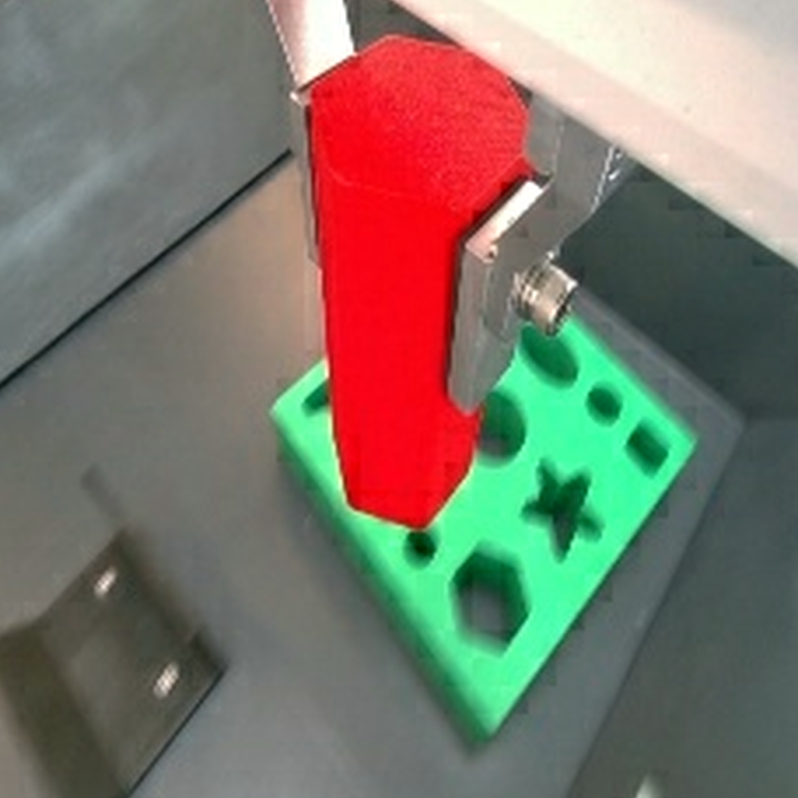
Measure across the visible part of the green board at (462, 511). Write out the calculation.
Physical size ≈ 24.4 cm
Edges: (364, 577), (644, 392)
Apparent size = √((644 − 364)² + (577 − 392)²) = 336 px
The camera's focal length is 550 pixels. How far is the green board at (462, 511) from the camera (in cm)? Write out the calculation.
Distance = focal length × physical size ÷ apparent size = 550 × 24.4 ÷ 336 = 39.9 cm
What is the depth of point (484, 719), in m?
0.328
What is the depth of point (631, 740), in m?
0.346
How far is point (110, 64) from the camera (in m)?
0.518
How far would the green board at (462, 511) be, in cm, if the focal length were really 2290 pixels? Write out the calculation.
Distance = focal length × physical size ÷ apparent size = 2290 × 24.4 ÷ 336 = 166.3 cm
